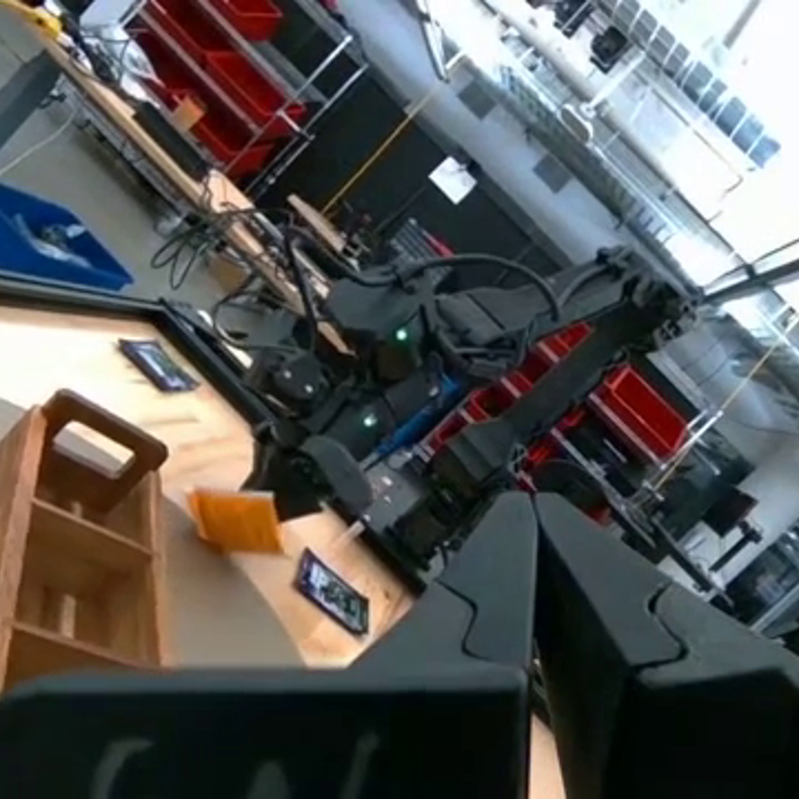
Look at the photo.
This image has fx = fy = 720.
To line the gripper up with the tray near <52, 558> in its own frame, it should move 207 millimeters to the left and 127 millimeters down.
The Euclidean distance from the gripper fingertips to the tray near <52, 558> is 311 millimeters.
